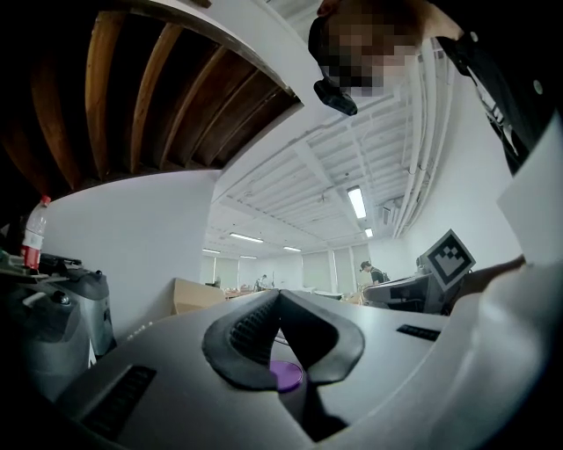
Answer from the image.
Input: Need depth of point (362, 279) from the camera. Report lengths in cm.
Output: 449.8
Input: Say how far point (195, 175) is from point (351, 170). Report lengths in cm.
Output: 216.9
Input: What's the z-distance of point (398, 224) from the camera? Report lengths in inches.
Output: 116.6
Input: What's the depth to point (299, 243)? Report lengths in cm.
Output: 518.8
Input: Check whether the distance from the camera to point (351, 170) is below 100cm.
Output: No
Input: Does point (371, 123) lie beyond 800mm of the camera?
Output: Yes
